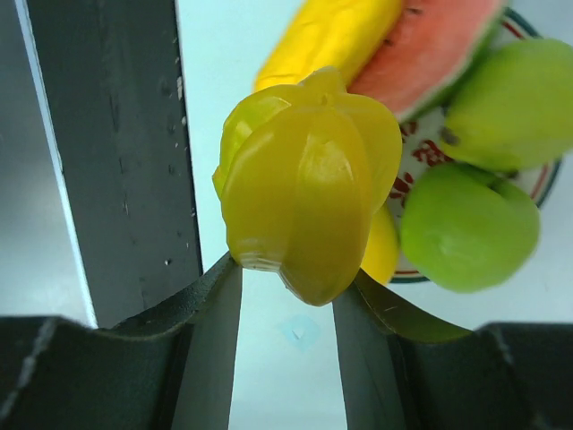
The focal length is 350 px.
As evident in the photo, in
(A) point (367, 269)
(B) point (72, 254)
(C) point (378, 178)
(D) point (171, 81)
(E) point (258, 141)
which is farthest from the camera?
(B) point (72, 254)

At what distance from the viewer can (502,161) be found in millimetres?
185

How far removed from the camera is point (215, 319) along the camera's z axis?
7.9 cm

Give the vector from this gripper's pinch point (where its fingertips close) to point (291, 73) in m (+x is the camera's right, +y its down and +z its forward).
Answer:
(0.002, -0.097, 0.044)

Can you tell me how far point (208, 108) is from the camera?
271 millimetres

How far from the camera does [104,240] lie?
1.052 ft

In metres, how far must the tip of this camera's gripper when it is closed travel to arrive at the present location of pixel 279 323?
0.190

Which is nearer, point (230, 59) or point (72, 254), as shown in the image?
point (230, 59)

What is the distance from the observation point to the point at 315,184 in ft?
0.320

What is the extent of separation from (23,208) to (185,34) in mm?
226

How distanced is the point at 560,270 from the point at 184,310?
0.958ft

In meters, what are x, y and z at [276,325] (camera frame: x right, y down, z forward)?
(-0.013, 0.100, 0.322)

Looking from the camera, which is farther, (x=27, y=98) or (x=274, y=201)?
(x=27, y=98)

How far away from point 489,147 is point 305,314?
0.669 ft

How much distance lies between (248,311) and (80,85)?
281 millimetres

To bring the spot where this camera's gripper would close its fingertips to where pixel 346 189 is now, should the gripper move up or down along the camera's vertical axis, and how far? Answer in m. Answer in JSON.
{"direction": "up", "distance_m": 0.025}

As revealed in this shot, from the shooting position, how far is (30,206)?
0.324m

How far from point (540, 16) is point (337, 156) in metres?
0.218

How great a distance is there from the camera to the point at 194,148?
28.2 cm

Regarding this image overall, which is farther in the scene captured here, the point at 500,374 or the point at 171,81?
the point at 171,81

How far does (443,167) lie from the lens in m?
0.215

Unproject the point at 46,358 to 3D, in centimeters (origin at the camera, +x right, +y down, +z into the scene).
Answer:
(-2.3, 1.3, 3.3)

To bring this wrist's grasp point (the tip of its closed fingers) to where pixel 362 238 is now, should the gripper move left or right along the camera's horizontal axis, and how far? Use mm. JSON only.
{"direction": "right", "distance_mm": 22}

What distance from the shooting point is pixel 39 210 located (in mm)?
323

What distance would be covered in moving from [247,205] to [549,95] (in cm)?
15.8

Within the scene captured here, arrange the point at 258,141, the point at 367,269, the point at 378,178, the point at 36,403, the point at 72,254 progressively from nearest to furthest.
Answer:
the point at 36,403, the point at 258,141, the point at 378,178, the point at 367,269, the point at 72,254

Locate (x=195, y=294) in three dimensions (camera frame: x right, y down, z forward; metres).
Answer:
(-0.026, 0.021, 0.095)
